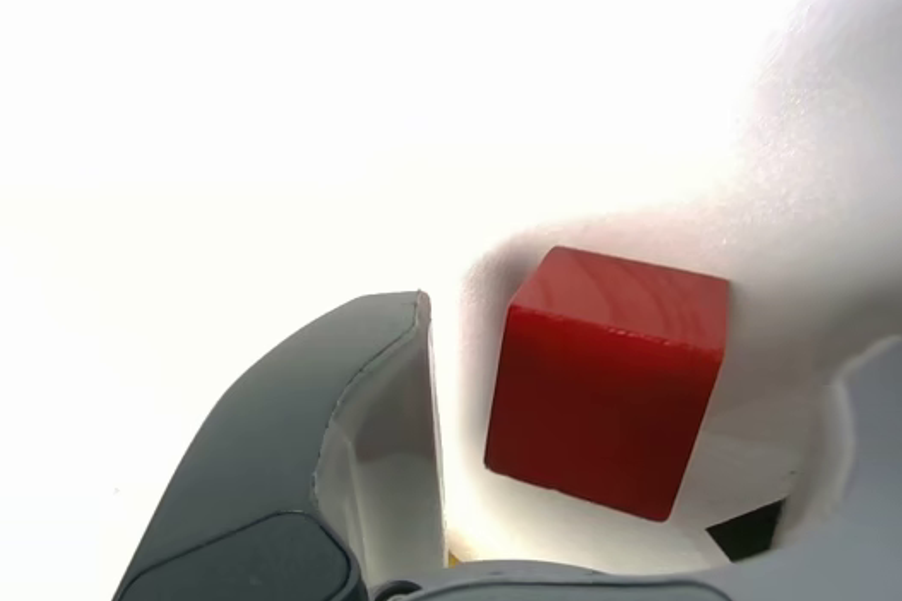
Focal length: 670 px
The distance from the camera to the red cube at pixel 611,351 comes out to 4.9 inches.
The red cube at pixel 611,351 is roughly 1.5 inches across.
